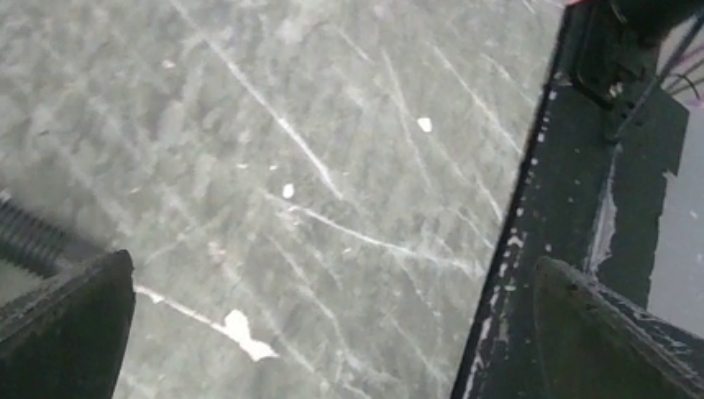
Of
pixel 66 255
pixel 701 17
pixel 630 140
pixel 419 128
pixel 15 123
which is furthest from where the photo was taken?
pixel 630 140

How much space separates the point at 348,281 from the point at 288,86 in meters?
0.119

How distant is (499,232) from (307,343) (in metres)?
0.155

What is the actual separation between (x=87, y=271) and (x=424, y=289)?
0.303 meters

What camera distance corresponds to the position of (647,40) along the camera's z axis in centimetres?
54.4

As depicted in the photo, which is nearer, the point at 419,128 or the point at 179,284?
the point at 179,284

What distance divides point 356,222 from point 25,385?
1.020ft

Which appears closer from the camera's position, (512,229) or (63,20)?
(63,20)

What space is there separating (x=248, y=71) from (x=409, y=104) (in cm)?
10.6

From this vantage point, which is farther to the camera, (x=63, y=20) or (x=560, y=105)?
(x=560, y=105)

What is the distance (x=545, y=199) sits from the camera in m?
0.473

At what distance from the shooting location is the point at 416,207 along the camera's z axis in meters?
0.428

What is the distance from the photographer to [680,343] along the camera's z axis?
0.097 metres

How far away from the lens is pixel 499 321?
43.1 centimetres

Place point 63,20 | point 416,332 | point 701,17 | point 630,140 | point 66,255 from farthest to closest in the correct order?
point 630,140 → point 701,17 → point 416,332 → point 63,20 → point 66,255

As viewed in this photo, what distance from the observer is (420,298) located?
1.351 ft

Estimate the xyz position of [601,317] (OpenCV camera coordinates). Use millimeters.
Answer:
(38, 18, 107)

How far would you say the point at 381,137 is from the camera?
17.04 inches

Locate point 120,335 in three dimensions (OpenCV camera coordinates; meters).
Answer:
(-0.047, 0.027, 0.143)

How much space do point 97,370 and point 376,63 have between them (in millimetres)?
343

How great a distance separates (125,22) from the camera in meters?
0.383

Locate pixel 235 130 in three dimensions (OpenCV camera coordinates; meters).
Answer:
(-0.064, -0.038, 0.393)

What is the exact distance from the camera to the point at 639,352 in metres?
0.093
